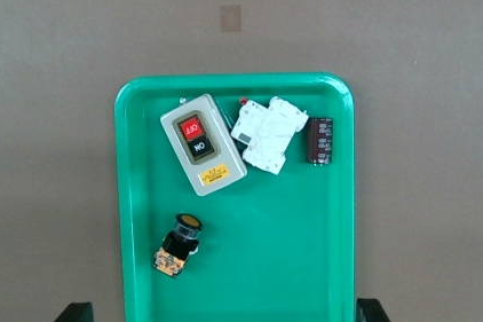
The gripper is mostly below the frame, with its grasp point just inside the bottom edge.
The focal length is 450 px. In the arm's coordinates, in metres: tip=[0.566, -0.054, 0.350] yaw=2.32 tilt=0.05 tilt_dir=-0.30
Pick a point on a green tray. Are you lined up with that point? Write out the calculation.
Green tray: at (263, 293)
Where the gripper would land: (260, 165)
Error right in the image ~ 0.001 m
Error up in the image ~ -0.162 m
Image right, in the arm's axes = (cos(yaw), sin(yaw)) = (cos(2.32), sin(2.32)) = (-0.681, 0.732)
Image up, in the arm's axes = (-sin(yaw), cos(yaw)) = (-0.732, -0.681)
Move = error right * image right + error up * image up = 0.001 * (-0.681, 0.732) + (-0.162) * (-0.732, -0.681) = (0.118, 0.111) m
Target = tip + move = (0.566, -0.054) + (0.118, 0.111) = (0.684, 0.057) m
Distance to move = sqrt(0.118**2 + 0.111**2) = 0.162 m
Lined up (within 0.02 m)? 0.162 >= 0.02, so no
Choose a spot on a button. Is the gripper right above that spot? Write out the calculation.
Button: at (191, 130)
Where the gripper would land: (260, 165)
Error right in the image ~ -0.070 m
Error up in the image ~ 0.041 m
Image right, in the arm's axes = (cos(yaw), sin(yaw)) = (cos(2.32), sin(2.32)) = (-0.681, 0.732)
Image up, in the arm's axes = (-sin(yaw), cos(yaw)) = (-0.732, -0.681)
Move = error right * image right + error up * image up = -0.070 * (-0.681, 0.732) + 0.041 * (-0.732, -0.681) = (0.018, -0.079) m
Target = tip + move = (0.566, -0.054) + (0.018, -0.079) = (0.584, -0.133) m
Distance to move = sqrt(0.018**2 + (-0.079)**2) = 0.081 m
Lined up (within 0.02 m)? 0.081 >= 0.02, so no
